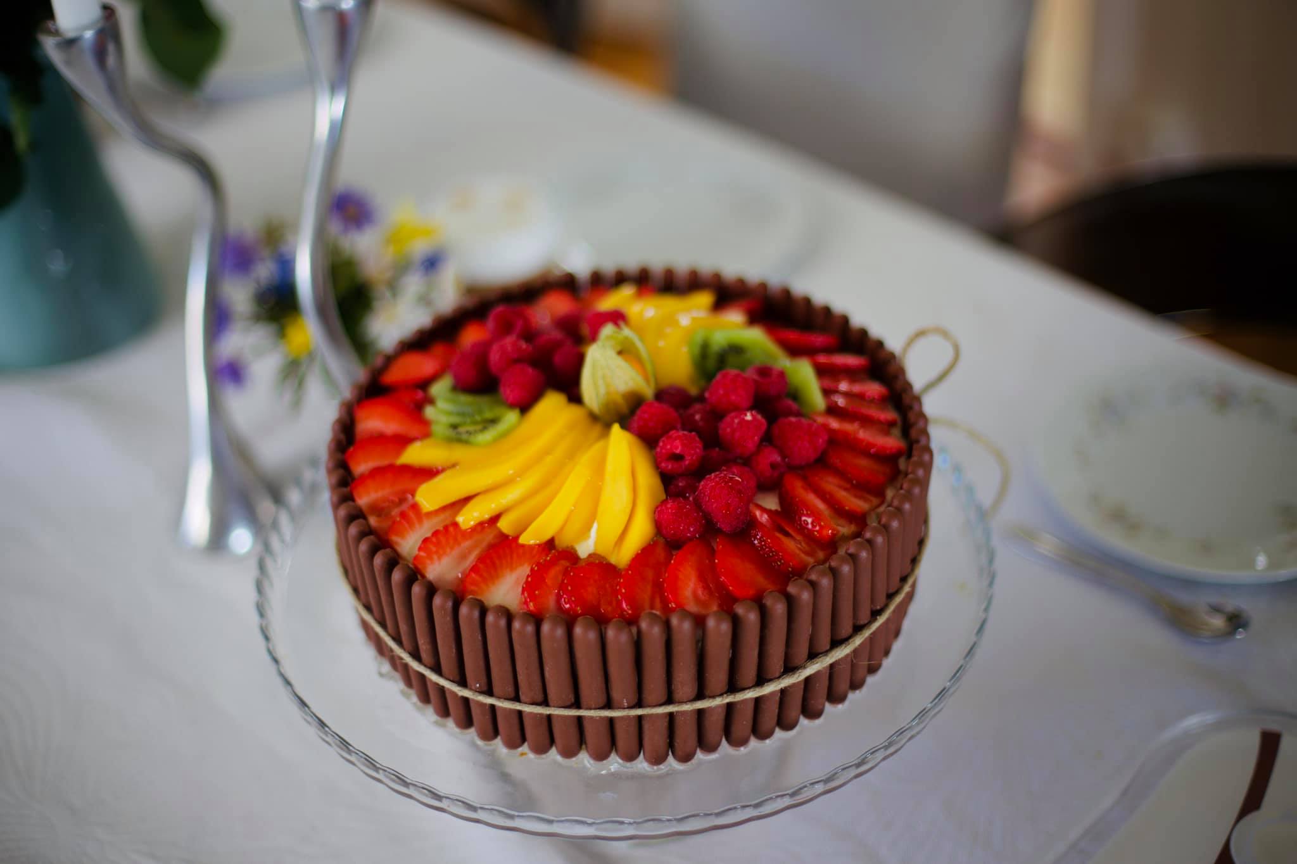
Give me the depth of the small wildflower bouquet @ [360, 279]. A rough figure will do. Say it as you would aloud.
Eight hundred fifty-two millimetres
Could you estimate how far the silver spoon @ [1161, 601] is from the camera? A rough figure will do. Say it as you would aloud.
Six hundred ninety-five millimetres
camera to the mango slice @ [499, 466] distance pls
A rough figure will do. Say it as you would aloud.
Six hundred thirty-seven millimetres
Between the mango slice @ [499, 466] and the twine string around cake @ [650, 709], how far is it? A rough figure will do. Say it as you would aloud.
One hundred twenty-two millimetres
Looking at this photo, is the fruit cake @ [633, 508] or the spot at [44, 124] farther from where the picture was taken?
The spot at [44, 124]
Say whether the spot at [760, 163] sits closer to the lens than the glass cake stand @ [610, 785] does. Write 1 for yes and 0 for no.
0
